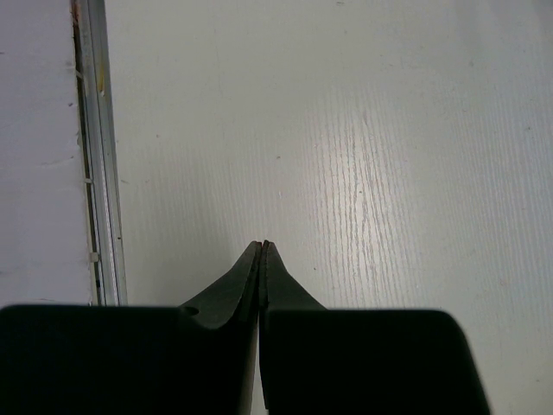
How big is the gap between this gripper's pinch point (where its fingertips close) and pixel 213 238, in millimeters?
129

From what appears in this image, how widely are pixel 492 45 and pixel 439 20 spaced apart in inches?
1.91

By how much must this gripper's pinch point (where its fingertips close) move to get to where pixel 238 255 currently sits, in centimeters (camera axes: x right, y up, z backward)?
(-2.4, -1.7, -12.0)

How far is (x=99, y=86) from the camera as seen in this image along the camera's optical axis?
28.4 cm

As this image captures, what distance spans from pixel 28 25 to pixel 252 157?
22.4 cm

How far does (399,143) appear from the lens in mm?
274

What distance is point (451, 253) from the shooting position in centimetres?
26.6

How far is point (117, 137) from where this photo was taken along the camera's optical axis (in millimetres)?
279

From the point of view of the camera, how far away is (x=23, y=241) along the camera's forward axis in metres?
0.268

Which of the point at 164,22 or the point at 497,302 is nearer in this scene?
the point at 497,302

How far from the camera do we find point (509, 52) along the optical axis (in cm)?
27.9

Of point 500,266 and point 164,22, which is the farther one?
point 164,22

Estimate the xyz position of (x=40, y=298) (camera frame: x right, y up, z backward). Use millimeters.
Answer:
(-187, -68, -264)

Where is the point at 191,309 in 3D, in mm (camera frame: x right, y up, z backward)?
(-19, -22, -76)

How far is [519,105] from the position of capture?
0.275 metres

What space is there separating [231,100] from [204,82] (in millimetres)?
28

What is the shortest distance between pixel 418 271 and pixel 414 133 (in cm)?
11.1

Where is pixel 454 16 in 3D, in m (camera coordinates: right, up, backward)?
(0.151, 0.165, -0.283)

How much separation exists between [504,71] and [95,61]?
0.344 m

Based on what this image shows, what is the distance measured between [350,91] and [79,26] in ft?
0.779

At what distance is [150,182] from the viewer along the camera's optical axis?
0.275 m

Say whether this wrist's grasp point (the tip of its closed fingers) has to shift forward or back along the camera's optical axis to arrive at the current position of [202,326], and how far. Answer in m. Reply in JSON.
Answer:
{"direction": "back", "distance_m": 0.107}

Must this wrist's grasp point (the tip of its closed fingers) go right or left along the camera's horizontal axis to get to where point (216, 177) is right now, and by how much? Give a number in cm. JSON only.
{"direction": "left", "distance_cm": 4.2}

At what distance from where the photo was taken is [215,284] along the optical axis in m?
0.096
